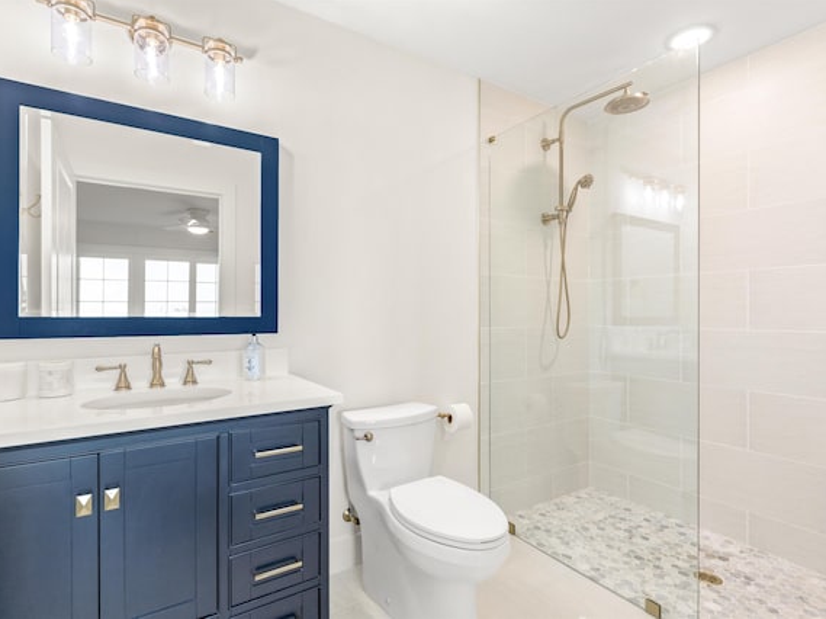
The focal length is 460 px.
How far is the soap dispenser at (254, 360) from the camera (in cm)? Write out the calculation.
Edge pixels: (253, 334), (253, 380)
Real span ≈ 17.9 cm
Apparent span = 380 - 334 = 46 px
Depth = focal length · real span / apparent span = 460 · 17.9 / 46 = 179.0 cm
